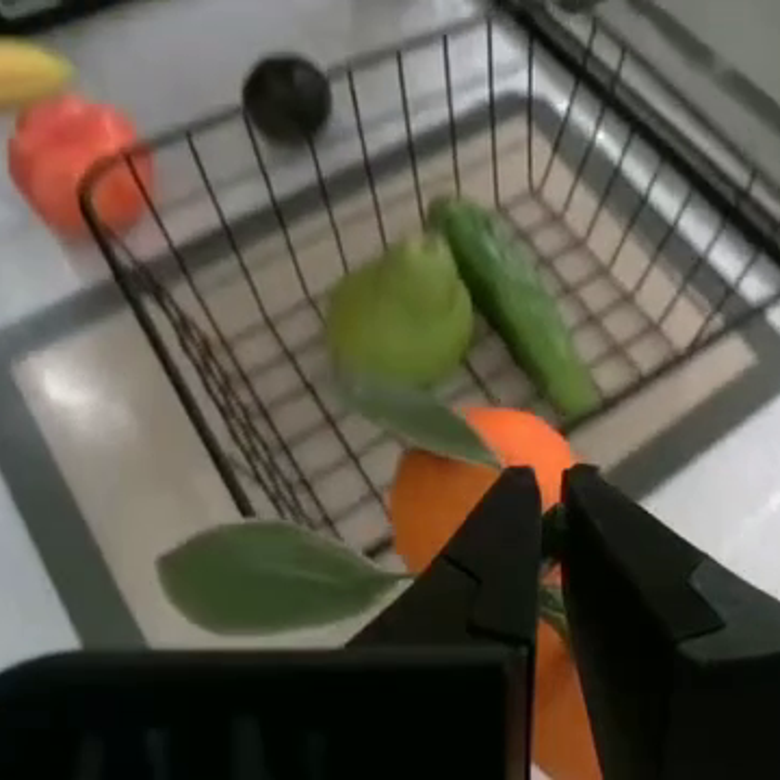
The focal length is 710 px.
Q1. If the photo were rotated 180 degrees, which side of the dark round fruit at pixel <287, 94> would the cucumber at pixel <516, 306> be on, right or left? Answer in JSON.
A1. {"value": "left"}

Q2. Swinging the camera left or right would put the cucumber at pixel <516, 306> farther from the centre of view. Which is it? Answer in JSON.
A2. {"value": "left"}

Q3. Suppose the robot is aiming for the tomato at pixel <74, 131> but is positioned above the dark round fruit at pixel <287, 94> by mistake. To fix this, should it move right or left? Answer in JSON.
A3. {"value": "left"}

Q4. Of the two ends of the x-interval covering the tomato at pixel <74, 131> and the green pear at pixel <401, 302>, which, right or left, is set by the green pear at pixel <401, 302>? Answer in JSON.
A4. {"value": "right"}

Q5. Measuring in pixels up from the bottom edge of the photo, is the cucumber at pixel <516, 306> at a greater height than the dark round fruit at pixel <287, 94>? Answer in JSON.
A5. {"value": "no"}

